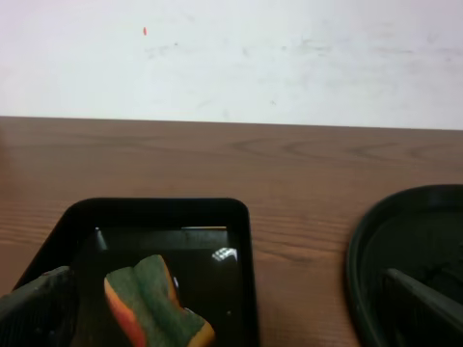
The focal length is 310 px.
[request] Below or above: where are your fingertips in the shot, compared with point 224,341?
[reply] above
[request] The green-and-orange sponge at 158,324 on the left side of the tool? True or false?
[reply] true
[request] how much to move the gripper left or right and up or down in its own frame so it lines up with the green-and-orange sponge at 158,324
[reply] left: 49 millimeters and down: 123 millimeters
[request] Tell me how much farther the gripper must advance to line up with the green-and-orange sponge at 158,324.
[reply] 82 millimeters
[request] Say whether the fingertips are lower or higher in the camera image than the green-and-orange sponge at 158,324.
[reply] higher
